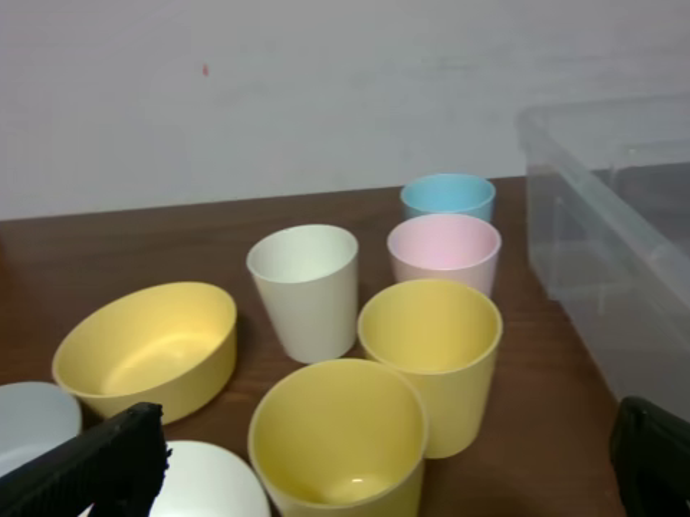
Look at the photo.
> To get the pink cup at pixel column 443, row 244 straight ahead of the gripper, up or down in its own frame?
Down
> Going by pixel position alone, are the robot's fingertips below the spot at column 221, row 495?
No
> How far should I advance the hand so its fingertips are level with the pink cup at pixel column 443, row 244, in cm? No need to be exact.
25 cm
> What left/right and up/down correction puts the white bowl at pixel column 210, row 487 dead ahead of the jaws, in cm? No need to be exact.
9 cm to the left / 14 cm down
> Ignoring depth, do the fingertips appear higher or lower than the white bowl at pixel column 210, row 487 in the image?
Higher
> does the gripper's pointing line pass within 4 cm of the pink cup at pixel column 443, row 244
No
